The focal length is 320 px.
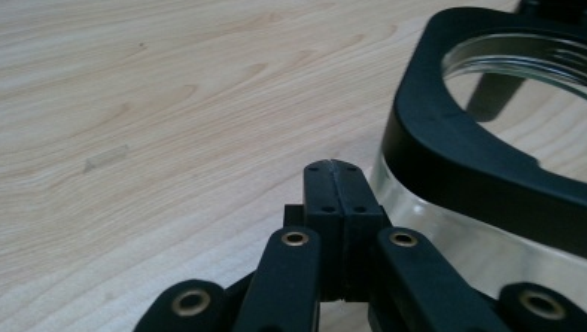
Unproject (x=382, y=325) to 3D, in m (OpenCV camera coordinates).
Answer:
(0.019, 0.034, 0.068)

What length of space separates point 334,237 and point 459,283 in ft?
0.105

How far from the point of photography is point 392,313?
6.9 cm

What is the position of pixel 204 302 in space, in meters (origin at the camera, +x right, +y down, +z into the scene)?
(-0.016, 0.025, 0.058)

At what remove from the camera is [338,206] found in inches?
3.42

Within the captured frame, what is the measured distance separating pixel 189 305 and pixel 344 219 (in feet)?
0.133

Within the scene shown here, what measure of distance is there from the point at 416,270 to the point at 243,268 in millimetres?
135

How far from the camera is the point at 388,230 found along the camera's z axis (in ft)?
0.254

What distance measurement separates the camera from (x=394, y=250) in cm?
6.9

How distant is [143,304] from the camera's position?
0.150 meters

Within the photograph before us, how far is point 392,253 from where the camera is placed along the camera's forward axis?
0.068m

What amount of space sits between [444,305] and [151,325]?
4.8cm

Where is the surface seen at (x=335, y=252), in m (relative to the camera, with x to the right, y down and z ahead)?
(0.011, 0.022, 0.083)

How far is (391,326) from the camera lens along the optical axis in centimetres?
6.6

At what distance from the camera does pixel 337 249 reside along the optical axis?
0.083 meters

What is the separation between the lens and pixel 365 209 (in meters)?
0.084

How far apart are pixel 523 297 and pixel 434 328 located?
0.069 ft
